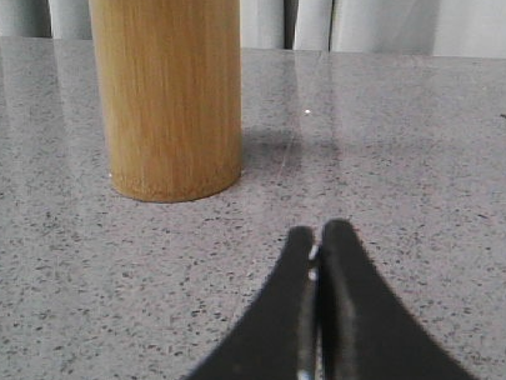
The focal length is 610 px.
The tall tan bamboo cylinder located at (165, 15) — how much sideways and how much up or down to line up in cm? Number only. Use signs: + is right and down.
[-8.3, -0.1]
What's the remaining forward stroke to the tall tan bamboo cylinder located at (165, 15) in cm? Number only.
21.3
